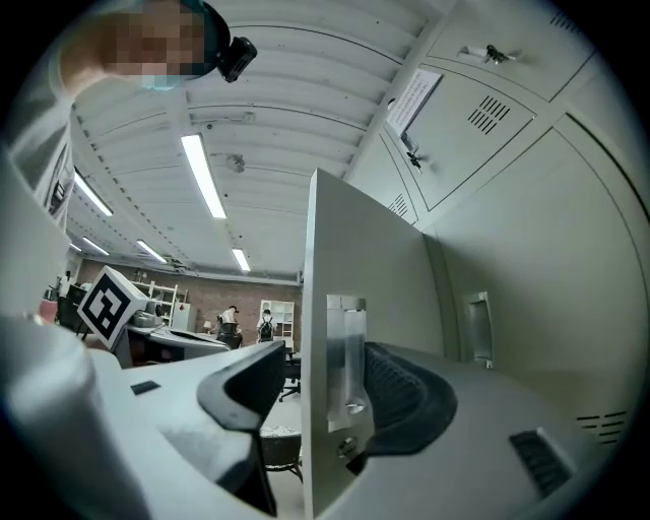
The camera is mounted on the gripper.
| pixel (198, 191) depth beyond pixel (251, 156) | 0.31 m |
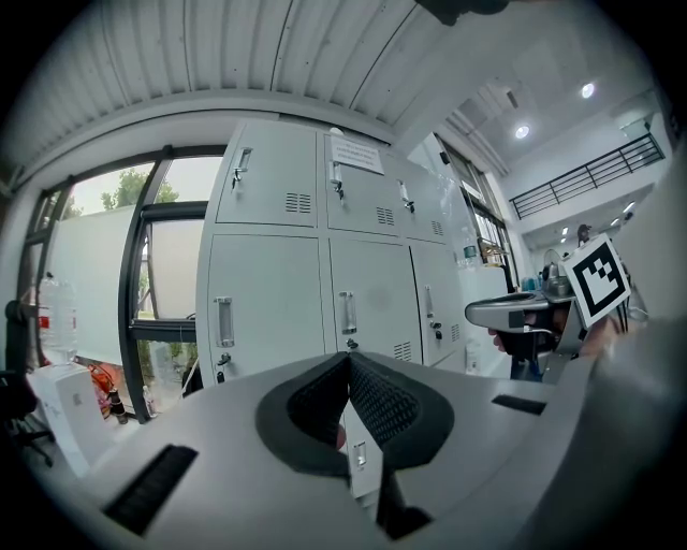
| pixel (409, 174) depth beyond pixel (217, 274) | 0.34 m |
